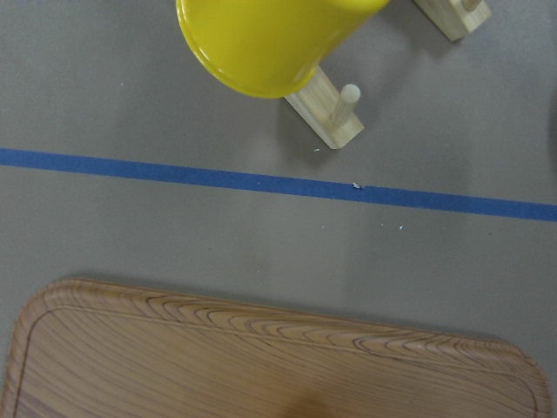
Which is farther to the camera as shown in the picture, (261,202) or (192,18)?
(261,202)

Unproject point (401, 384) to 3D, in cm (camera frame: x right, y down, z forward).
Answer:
(6.7, 9.4, 21.9)

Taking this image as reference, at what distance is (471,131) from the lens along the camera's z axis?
0.244 meters

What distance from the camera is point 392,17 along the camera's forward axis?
0.247 m

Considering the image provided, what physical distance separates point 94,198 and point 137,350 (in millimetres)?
91

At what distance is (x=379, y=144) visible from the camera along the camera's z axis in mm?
242

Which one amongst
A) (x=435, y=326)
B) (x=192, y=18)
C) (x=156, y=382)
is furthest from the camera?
(x=435, y=326)

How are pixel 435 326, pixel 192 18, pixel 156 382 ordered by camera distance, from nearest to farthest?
1. pixel 192 18
2. pixel 156 382
3. pixel 435 326

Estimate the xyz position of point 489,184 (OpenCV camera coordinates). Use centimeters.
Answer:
(12.6, -1.6, 24.2)

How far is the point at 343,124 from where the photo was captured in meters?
0.221

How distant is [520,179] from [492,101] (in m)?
0.050

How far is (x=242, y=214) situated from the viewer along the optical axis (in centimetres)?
23.8

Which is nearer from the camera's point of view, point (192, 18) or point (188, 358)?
point (192, 18)

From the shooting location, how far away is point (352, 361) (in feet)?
0.719

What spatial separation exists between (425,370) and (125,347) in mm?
163

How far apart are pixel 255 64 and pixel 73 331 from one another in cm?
16.9

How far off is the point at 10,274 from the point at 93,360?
0.239ft

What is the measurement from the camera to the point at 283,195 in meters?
0.239

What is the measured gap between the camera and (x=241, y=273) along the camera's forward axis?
235 mm

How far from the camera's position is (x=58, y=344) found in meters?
0.217

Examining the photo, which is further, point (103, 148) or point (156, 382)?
point (103, 148)

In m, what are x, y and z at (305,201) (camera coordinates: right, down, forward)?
(0.016, -0.005, 0.239)

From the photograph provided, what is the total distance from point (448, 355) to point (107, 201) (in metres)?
0.212
